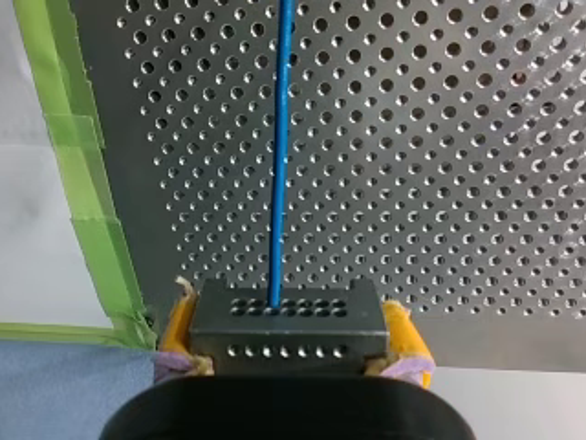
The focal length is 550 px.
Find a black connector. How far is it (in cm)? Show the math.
Position in the image: (286, 321)
Edge pixels: (189, 327), (385, 327)
Apparent size = 385 - 189 = 196 px
True size ≈ 4.1 cm
Distance from the camera = focal length × true size / apparent size = 550 × 4.1 / 196 = 11.5 cm
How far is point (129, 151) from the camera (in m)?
0.42
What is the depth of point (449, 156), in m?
0.38
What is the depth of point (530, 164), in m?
0.37
